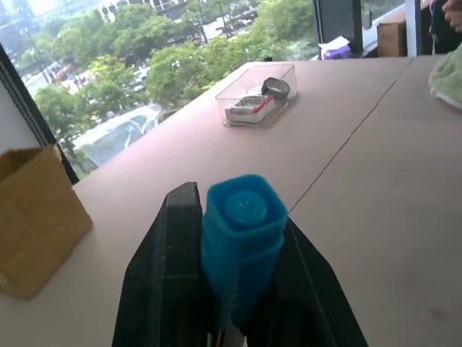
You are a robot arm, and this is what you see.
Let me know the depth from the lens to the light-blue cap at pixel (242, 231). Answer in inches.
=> 2.2 inches
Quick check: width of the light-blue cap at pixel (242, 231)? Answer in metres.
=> 0.013 metres
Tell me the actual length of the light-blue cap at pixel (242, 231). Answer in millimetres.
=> 27 millimetres
